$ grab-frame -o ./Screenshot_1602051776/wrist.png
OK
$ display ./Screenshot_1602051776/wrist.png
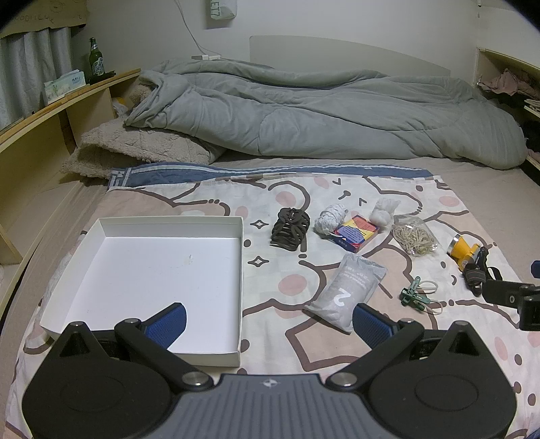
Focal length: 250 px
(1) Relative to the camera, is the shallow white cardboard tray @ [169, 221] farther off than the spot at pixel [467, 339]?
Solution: yep
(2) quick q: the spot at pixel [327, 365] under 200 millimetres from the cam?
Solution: nope
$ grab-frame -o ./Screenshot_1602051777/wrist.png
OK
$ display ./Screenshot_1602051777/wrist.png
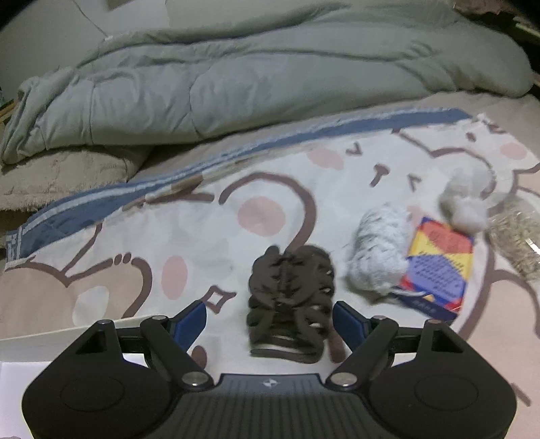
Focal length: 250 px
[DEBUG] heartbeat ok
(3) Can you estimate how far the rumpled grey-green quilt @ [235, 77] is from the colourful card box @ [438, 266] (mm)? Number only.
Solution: 440
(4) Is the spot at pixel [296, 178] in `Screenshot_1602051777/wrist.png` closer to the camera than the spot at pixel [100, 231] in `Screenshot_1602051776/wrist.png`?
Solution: yep
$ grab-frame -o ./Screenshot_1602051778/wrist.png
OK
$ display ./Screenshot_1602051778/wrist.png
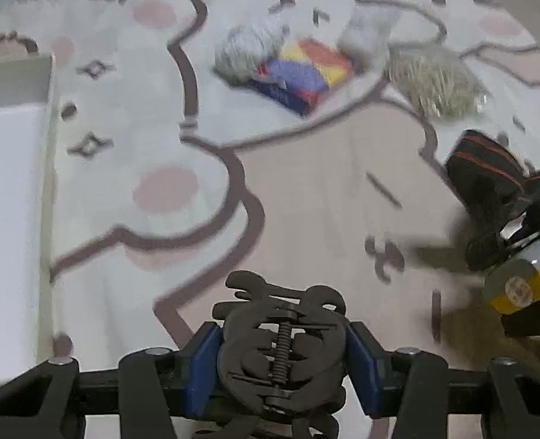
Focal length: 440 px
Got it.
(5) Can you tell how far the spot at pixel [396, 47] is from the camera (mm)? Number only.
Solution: 451
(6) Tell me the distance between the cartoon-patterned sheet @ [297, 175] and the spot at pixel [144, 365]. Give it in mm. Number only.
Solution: 238
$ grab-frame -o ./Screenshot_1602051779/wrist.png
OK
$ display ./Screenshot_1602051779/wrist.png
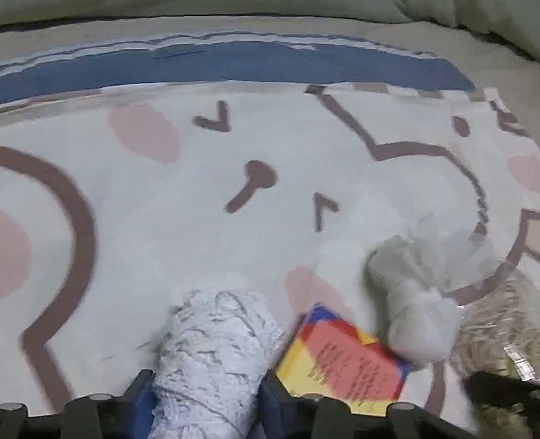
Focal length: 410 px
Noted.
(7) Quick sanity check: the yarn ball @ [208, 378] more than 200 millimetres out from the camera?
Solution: nope
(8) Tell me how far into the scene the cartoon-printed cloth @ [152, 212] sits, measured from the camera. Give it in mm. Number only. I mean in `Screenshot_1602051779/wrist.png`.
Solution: 191
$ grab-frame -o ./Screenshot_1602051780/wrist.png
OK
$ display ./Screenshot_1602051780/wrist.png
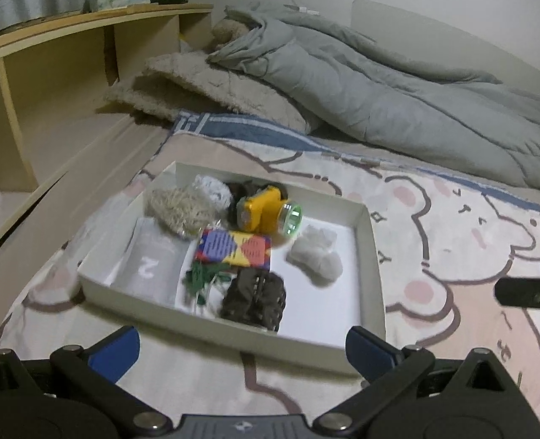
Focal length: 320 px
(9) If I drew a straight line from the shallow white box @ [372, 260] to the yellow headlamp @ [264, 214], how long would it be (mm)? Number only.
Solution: 153
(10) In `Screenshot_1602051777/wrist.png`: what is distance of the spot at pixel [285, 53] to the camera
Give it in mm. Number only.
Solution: 404
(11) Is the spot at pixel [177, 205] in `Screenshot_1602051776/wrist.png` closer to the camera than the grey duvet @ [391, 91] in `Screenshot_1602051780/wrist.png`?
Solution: yep
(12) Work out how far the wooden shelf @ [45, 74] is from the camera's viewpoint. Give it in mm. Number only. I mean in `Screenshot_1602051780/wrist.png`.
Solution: 629
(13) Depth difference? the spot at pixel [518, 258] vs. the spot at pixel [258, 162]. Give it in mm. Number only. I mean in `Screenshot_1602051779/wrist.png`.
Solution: 57
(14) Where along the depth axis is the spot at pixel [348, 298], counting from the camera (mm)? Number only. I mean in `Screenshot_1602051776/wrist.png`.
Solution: 355
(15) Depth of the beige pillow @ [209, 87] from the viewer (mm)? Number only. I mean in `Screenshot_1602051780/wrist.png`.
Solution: 651
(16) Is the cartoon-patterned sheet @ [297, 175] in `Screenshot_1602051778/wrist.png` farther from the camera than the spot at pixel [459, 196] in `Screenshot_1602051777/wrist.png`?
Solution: yep
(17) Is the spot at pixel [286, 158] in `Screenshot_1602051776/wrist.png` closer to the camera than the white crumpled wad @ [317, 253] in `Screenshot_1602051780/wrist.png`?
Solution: nope
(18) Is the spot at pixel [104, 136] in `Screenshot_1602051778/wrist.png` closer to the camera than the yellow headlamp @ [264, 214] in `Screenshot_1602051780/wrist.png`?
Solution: yep
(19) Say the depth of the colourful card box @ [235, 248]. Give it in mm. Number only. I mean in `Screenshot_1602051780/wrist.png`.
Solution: 383
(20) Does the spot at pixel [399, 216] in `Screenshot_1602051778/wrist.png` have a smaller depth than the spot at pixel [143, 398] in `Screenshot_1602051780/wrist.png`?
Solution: nope
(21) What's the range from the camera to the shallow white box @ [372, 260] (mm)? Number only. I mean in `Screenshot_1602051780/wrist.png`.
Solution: 385
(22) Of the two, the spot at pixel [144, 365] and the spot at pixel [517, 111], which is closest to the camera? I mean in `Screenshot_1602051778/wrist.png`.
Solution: spot at pixel [144, 365]
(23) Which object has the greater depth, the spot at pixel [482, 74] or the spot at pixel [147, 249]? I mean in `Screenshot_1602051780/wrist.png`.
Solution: spot at pixel [482, 74]
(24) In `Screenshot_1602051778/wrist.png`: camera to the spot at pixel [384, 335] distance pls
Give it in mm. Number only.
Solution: 253
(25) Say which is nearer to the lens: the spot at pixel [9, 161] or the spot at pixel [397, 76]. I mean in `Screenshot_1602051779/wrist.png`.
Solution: spot at pixel [9, 161]
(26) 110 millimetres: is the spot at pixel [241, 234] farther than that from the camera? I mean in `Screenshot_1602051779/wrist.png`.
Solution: yep
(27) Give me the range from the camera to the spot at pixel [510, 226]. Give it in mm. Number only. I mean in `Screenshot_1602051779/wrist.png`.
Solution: 309
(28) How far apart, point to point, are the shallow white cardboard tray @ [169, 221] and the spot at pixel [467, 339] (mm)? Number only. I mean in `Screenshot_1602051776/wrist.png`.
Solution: 485
